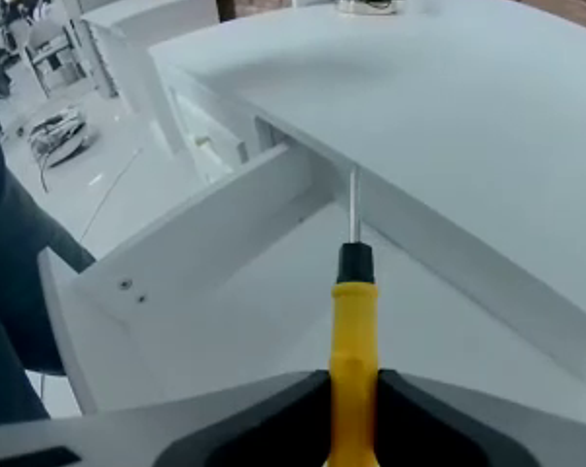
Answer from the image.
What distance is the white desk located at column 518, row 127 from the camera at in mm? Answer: Relative to the camera, the white desk located at column 518, row 127 sits at a depth of 231 millimetres.
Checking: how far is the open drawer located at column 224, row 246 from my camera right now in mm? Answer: The z-distance from the camera to the open drawer located at column 224, row 246 is 353 millimetres.
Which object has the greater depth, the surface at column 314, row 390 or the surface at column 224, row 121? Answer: Of the surface at column 314, row 390 and the surface at column 224, row 121, the camera is farther from the surface at column 224, row 121.
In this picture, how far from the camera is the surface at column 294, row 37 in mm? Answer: The z-distance from the camera to the surface at column 294, row 37 is 450 millimetres.
